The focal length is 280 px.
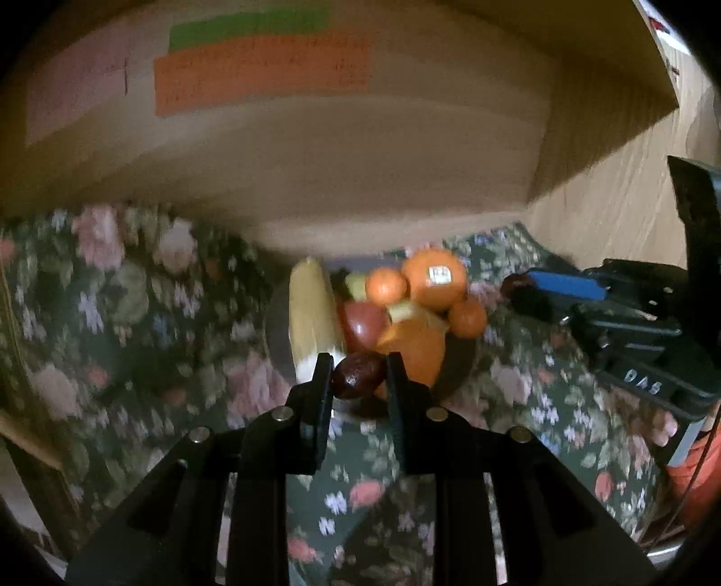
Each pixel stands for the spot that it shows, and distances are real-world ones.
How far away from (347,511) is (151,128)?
0.345 metres

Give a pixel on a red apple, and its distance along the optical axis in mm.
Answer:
(363,322), 205 mm

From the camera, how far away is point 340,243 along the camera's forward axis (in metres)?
0.335

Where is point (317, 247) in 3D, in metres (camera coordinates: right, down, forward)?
(-0.052, -0.051, 0.325)

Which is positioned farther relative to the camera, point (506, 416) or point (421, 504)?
point (506, 416)

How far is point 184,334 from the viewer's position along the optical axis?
190 mm

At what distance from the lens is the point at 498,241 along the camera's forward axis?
1.275 ft

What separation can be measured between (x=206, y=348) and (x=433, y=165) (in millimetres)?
322

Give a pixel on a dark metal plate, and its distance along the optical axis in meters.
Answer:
(277, 329), 0.229 meters

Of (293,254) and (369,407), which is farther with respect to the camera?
(293,254)

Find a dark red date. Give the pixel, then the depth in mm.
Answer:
(359, 382), 117 mm

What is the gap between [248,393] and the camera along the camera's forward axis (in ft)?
0.648

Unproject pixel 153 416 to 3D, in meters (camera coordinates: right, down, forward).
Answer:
(-0.168, 0.102, 0.160)

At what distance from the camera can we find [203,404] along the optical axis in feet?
0.593

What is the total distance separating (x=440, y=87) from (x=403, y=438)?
329mm

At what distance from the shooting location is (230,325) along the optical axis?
9.43 inches

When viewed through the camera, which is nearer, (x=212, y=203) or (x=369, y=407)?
(x=369, y=407)

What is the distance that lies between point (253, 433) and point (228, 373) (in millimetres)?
158

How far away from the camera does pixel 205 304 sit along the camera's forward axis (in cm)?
20.5

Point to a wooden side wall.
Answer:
(609, 208)

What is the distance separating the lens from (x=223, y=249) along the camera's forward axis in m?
0.226
